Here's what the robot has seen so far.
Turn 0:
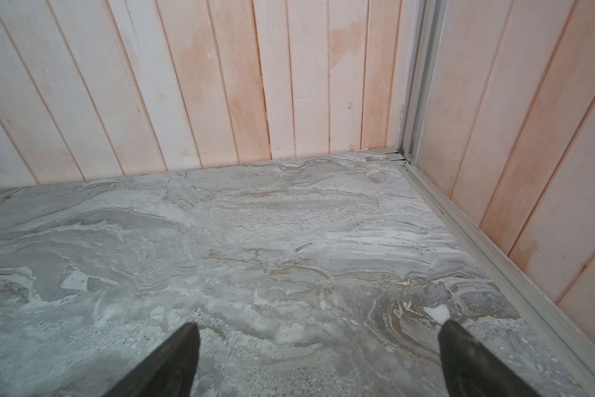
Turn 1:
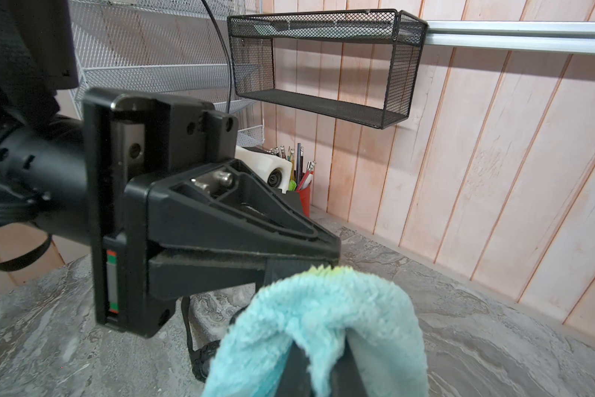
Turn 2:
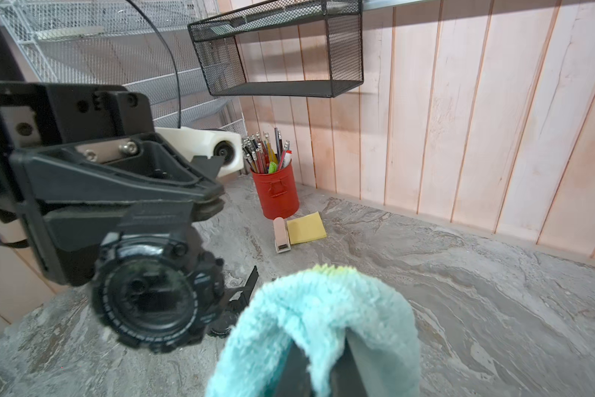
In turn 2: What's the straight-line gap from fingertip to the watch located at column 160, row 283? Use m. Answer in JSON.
{"answer_m": 0.077}
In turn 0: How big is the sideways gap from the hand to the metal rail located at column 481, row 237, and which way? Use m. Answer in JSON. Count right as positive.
{"right_m": 0.207}
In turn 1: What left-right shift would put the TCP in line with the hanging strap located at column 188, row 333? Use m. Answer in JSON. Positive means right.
{"right_m": -0.197}
